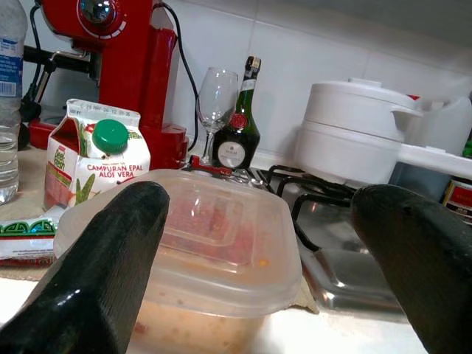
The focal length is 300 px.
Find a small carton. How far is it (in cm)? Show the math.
Pixel: (81, 171)
Endpoints: (47, 153), (149, 160)
Size in pixels = √((149 - 47)² + (160 - 153)²) = 102 px
Actual size ≈ 8.6 cm
Distance from the camera = focal length · actual size / size in pixels = 300 · 8.6 / 102 = 25.3 cm
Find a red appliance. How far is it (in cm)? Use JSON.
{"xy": [130, 33], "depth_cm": 44.9}
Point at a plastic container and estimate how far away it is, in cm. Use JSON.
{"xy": [226, 268], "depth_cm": 15.7}
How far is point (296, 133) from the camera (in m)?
0.711
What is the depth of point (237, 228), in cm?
21.3
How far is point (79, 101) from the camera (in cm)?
24.7
